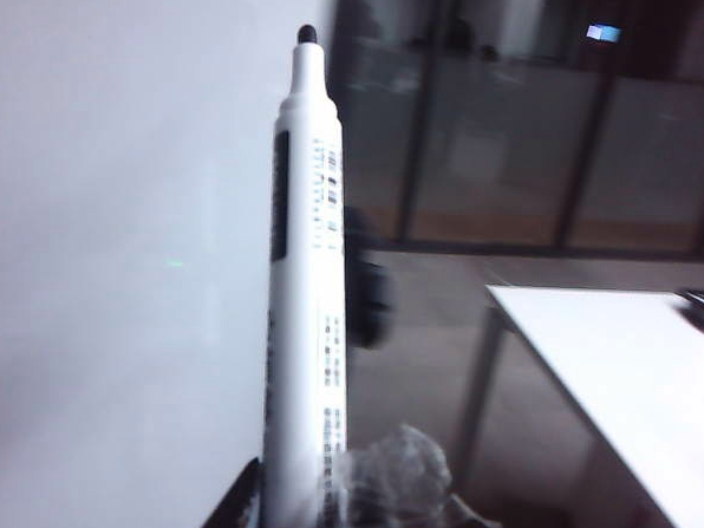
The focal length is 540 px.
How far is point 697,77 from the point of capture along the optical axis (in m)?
3.155

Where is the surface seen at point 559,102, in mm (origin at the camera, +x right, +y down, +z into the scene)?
(1204, -940, 3113)

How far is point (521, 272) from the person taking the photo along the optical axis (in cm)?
324.9

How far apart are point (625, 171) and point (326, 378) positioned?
3.716m

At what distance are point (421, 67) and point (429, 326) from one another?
1.425 m

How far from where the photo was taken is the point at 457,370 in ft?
7.256

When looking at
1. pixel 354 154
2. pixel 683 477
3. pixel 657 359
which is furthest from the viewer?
pixel 354 154

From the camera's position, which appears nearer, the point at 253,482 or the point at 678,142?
the point at 253,482

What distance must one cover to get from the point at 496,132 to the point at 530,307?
2.242 meters

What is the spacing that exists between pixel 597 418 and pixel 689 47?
10.304 ft

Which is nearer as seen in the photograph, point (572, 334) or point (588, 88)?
point (572, 334)

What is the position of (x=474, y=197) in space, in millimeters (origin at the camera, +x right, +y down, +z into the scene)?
(753, -407, 3293)

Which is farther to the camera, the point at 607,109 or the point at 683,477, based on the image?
the point at 607,109

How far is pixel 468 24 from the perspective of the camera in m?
2.873

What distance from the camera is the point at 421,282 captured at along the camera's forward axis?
2.965 m

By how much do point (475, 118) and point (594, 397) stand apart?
8.156ft

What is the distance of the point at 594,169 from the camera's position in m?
3.310

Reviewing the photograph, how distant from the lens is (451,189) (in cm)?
325.1

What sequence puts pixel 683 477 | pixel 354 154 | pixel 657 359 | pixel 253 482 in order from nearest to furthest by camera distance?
1. pixel 253 482
2. pixel 683 477
3. pixel 657 359
4. pixel 354 154

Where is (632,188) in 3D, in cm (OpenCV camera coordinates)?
(177.6, -47.9, 339.3)

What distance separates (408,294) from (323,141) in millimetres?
2717

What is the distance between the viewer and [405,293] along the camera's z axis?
9.243ft

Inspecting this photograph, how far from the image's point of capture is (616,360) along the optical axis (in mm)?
972
